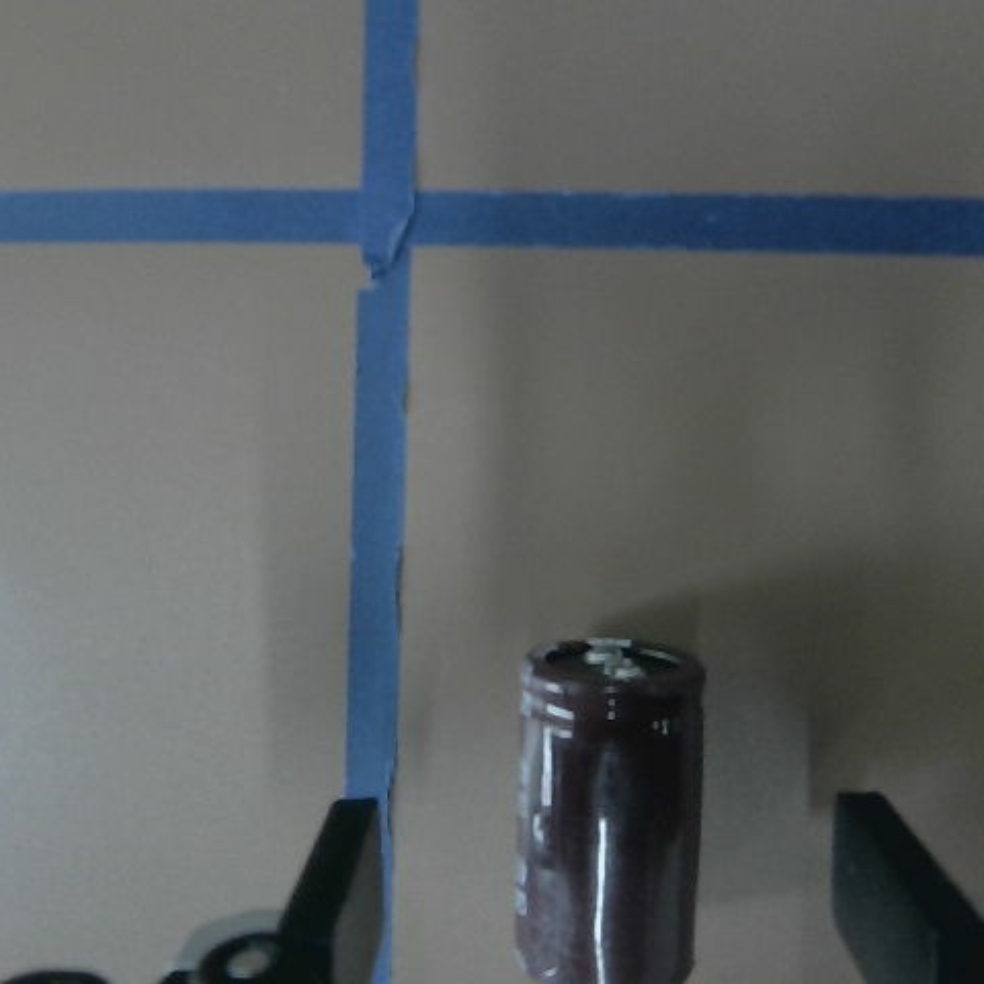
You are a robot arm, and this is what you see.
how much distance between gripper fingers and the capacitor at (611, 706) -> 29mm
